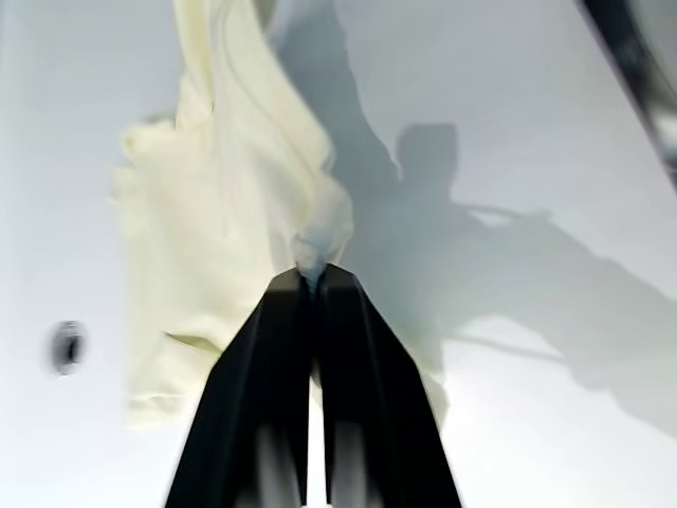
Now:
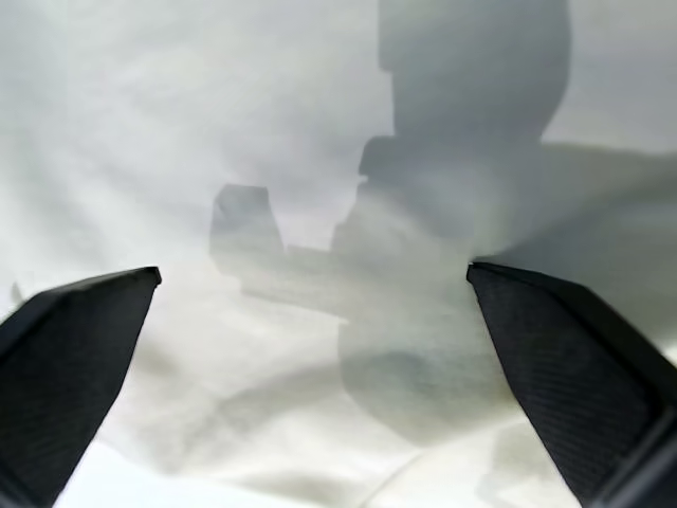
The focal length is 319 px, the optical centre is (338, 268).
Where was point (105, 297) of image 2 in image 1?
on the gripper
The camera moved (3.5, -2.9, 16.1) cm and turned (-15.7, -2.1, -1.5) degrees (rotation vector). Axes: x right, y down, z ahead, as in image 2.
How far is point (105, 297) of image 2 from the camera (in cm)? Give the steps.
Same point in image 1: it moves with the camera, so can't triangulate
Depth by eye ≈ 7.7 cm
